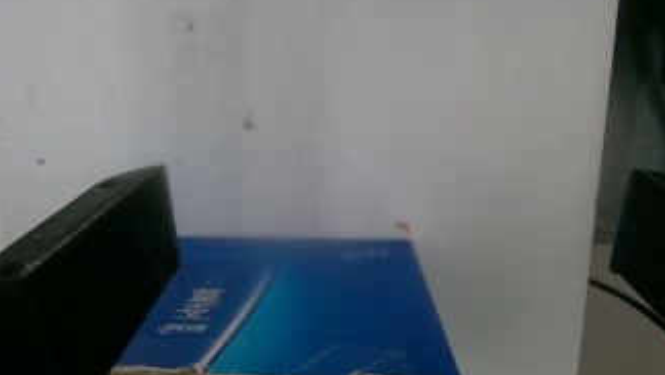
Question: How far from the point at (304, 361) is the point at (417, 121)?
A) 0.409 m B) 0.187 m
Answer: B) 0.187 m

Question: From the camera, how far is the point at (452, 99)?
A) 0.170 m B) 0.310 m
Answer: B) 0.310 m

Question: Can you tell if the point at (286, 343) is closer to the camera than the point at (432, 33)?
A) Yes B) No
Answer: A) Yes

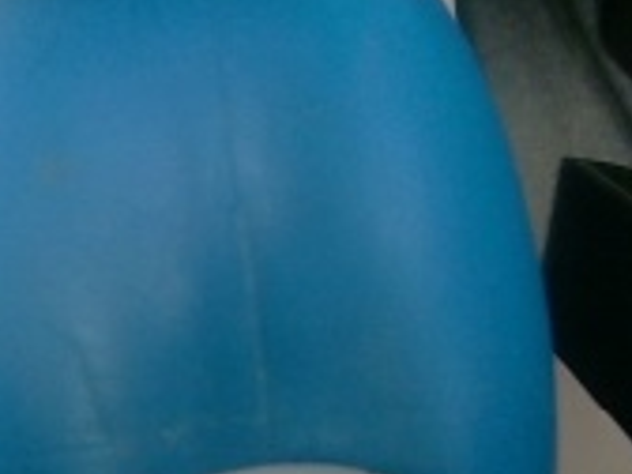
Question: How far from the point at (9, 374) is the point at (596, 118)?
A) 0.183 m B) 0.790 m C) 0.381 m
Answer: C) 0.381 m

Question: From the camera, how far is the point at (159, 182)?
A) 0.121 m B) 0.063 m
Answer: B) 0.063 m

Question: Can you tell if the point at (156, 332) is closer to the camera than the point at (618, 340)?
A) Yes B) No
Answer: A) Yes

